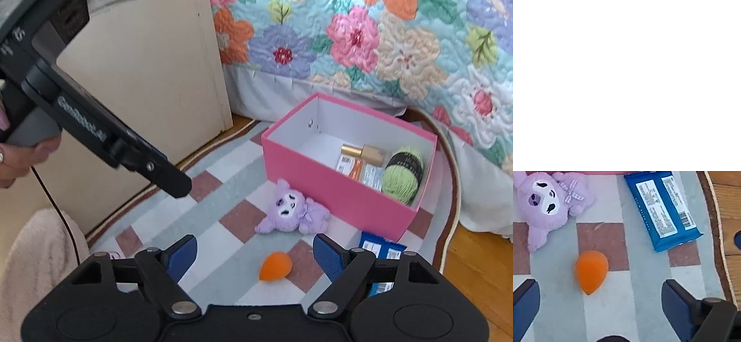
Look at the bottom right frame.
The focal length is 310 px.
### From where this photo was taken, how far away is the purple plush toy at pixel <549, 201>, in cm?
37.4

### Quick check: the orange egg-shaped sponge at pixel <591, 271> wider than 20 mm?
yep

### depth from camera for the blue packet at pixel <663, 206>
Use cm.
44.4

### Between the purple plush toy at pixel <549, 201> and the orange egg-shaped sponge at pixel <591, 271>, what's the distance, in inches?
4.0

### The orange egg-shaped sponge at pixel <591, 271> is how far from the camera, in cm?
36.1

